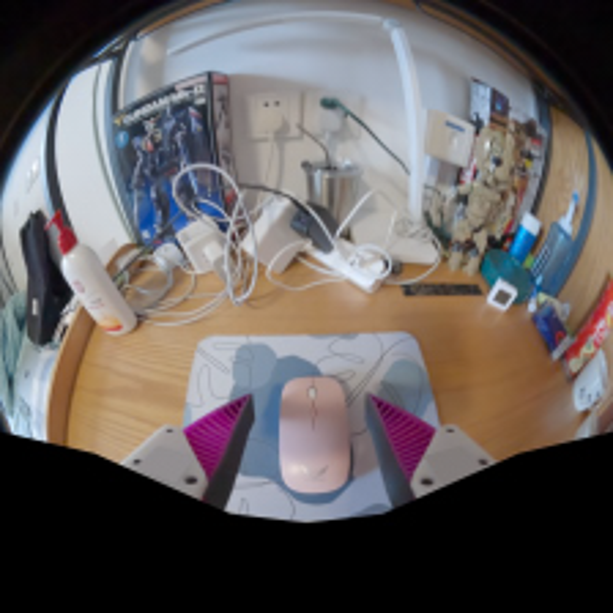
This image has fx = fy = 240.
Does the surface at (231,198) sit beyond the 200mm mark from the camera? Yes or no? Yes
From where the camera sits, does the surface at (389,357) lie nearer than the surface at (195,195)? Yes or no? Yes
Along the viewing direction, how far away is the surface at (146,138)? The range from the camera to the surface at (146,138) is 223mm.
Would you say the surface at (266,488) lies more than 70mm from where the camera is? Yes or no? Yes
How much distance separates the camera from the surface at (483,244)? The surface at (483,244) is at a depth of 313mm.
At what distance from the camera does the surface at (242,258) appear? Relative to the camera, the surface at (242,258) sits at a depth of 319mm.
